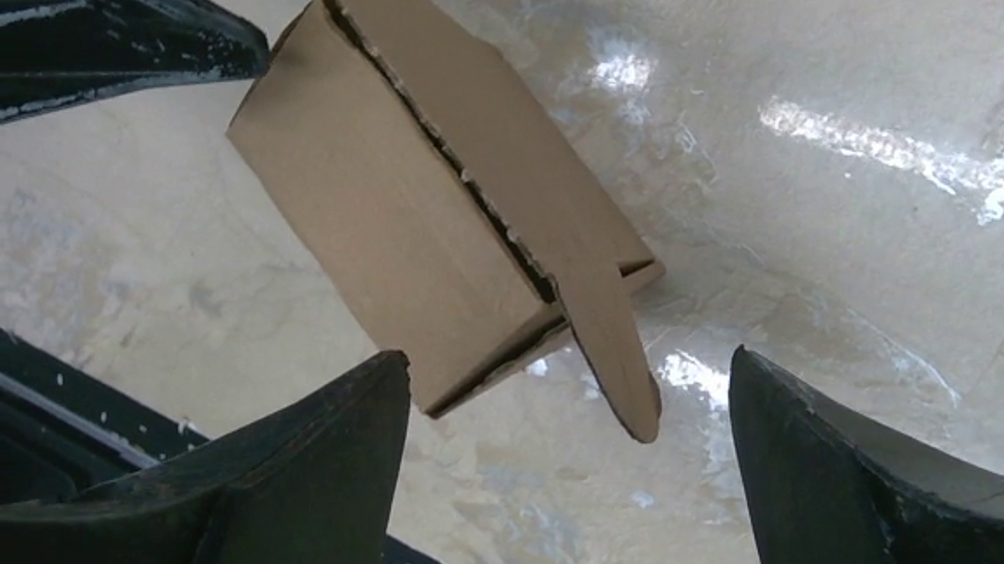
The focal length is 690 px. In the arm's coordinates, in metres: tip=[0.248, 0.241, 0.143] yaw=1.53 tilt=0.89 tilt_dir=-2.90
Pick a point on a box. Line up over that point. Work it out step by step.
Box: at (463, 229)
Spot straight below the gripper: (678, 317)
Gap right in the picture ≈ -0.033 m
Gap up in the picture ≈ 0.031 m
Picture right, in the arm's axes = (cos(yaw), sin(yaw)) = (cos(1.53), sin(1.53)) = (0.041, 0.999)
Picture up, in the arm's axes = (-sin(yaw), cos(yaw)) = (-0.999, 0.041)
Move = gap right * picture right + gap up * picture up = -0.033 * (0.041, 0.999) + 0.031 * (-0.999, 0.041) = (-0.032, -0.032) m
Goal = tip + move = (0.248, 0.241) + (-0.032, -0.032) = (0.216, 0.209) m
Distance to move = sqrt((-0.032)^2 + (-0.032)^2) = 0.045 m
Already lined up (within 0.02 m)? 0.045 >= 0.02, so no
